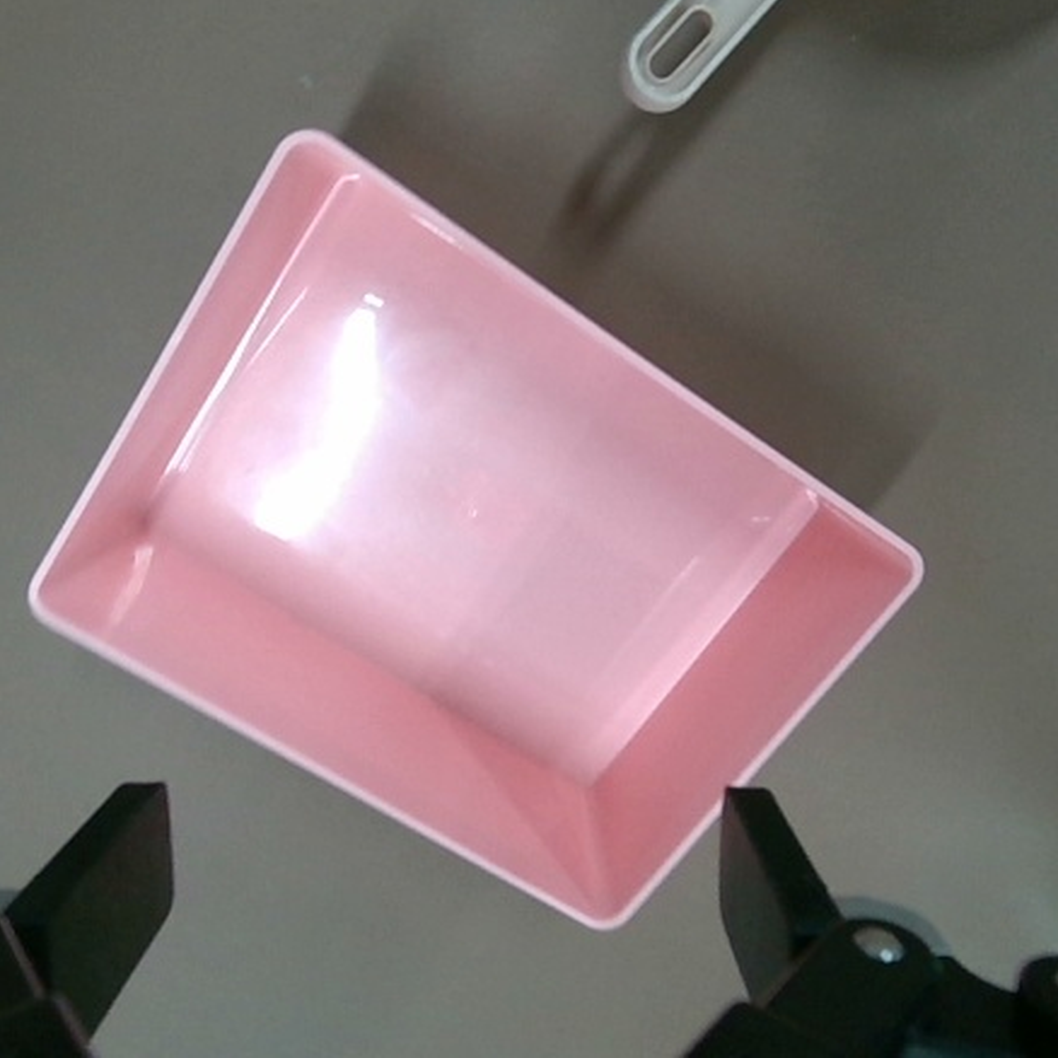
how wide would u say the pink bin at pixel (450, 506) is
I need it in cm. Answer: 32.2 cm
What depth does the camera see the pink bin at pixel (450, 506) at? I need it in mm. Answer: 498 mm
